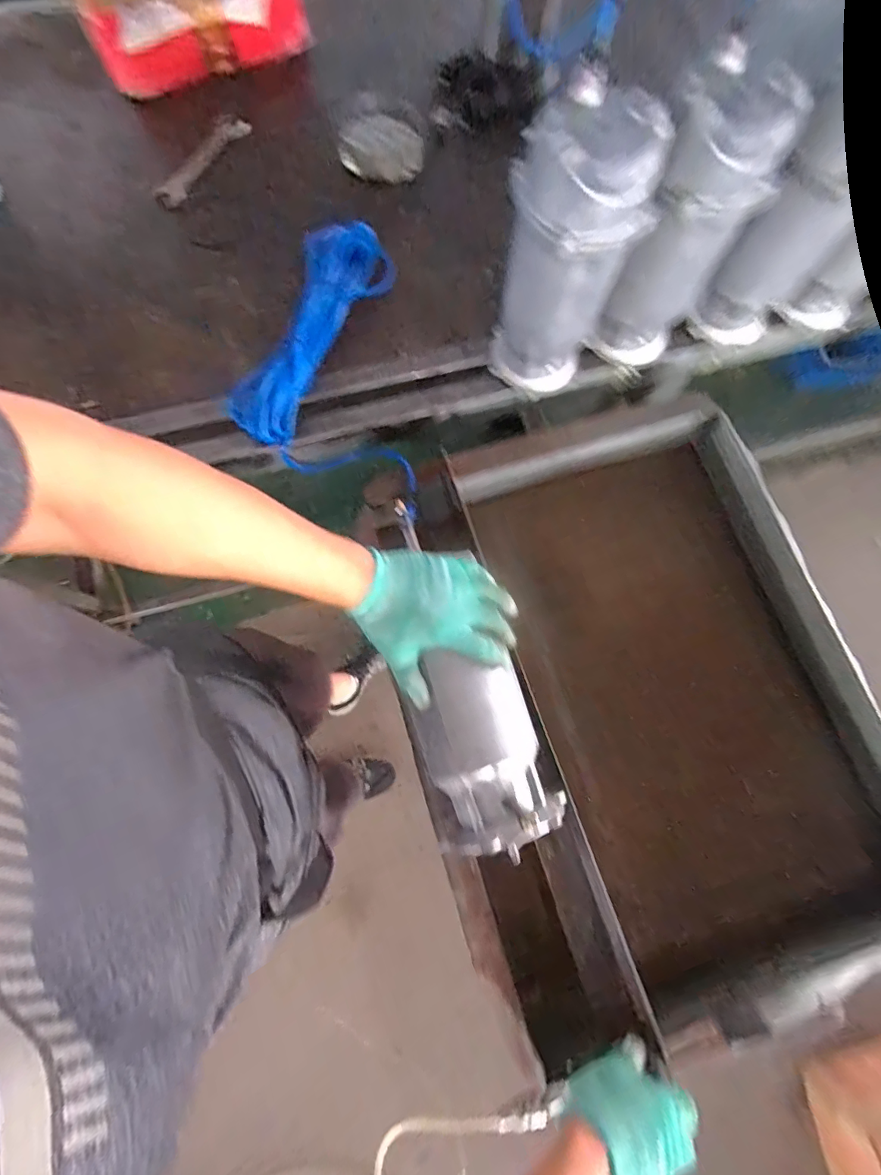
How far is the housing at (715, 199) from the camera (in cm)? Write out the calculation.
Opposite edges: (745, 46), (605, 361)
True size across the view ≈ 43.0 cm
Size in the image = √((745 - 605)² + (361 - 46)²) = 345 px
Focal length ≈ 470 px
Distance from the camera = focal length × true size / size in the image = 470 × 43.0 / 345 = 58.6 cm
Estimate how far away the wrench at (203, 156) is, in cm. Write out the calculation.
Opposite edges: (241, 118), (160, 203)
True size across the view ≈ 19.7 cm
Size in the image = √((241 - 160)² + (203 - 118)²) = 117 px
Distance from the camera = focal length × true size / size in the image = 470 × 19.7 / 117 = 79.1 cm
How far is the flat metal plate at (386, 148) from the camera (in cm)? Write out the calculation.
Opposite edges: (337, 148), (425, 148)
True size across the view ≈ 14.8 cm
Size in the image = 425 - 337 = 88 px
Distance from the camera = focal length × true size / size in the image = 470 × 14.8 / 88 = 79.0 cm
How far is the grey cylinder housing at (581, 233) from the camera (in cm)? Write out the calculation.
Opposite edges: (625, 86), (510, 386)
True size across the view ≈ 39.0 cm
Size in the image = √((625 - 510)² + (386 - 86)²) = 321 px
Distance from the camera = focal length × true size / size in the image = 470 × 39.0 / 321 = 57.1 cm
